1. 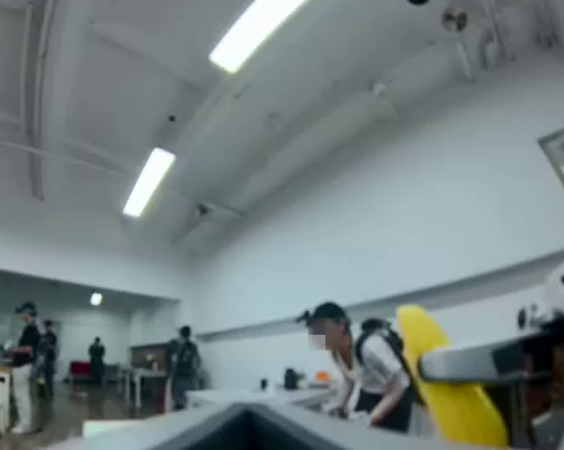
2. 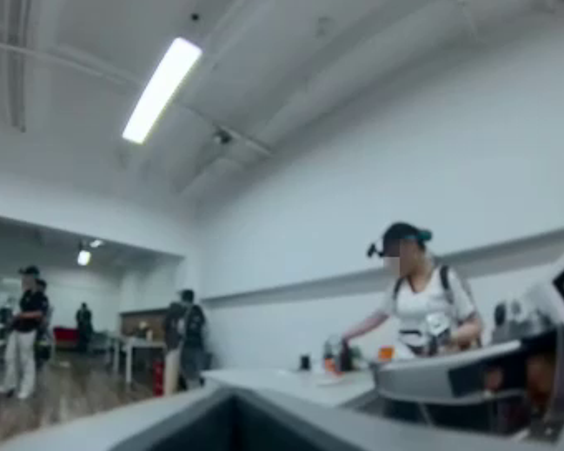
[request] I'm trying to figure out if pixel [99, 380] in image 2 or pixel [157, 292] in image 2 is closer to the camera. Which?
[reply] Pixel [99, 380] in image 2.
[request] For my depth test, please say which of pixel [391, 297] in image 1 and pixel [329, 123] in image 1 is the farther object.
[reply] Pixel [329, 123] in image 1.
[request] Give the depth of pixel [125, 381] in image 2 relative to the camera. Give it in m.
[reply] 3.14 m.
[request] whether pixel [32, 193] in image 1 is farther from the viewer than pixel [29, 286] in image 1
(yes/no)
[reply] No.
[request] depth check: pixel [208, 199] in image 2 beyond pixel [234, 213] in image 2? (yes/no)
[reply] Yes.
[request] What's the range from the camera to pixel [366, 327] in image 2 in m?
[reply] 1.50 m.
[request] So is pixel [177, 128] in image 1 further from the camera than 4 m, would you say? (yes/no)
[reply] No.
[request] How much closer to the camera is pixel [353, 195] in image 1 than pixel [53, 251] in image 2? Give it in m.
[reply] 2.51 m.
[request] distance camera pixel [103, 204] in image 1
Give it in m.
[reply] 3.34 m.
